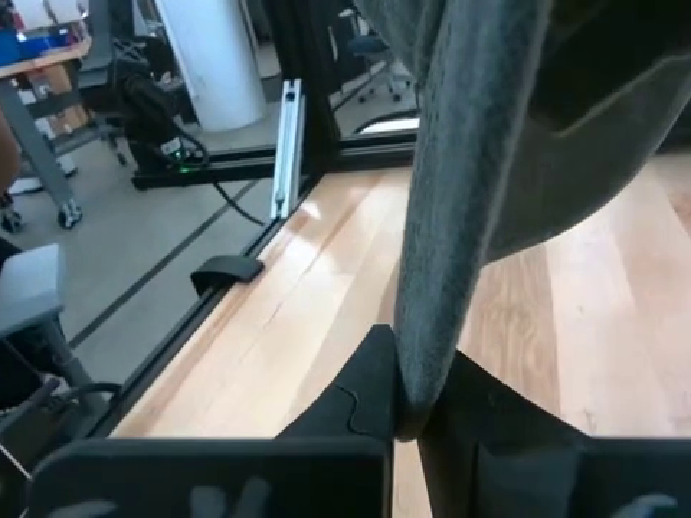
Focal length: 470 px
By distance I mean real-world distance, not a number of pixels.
Please estimate how far the spot at column 285, row 367 lies from the spot at column 255, row 413.
Around 3.5 centimetres

From the viewpoint of this shot, is the spot at column 252, row 43 under 200 centimetres away?
No

How far away from the viewer does the spot at column 487, row 417 sit?
Around 6.3 centimetres

Between the spot at column 255, row 413 and the spot at column 88, row 248, which is nearer the lens?
The spot at column 255, row 413

What is the depth value of the spot at column 199, row 166?
Around 62.0 centimetres

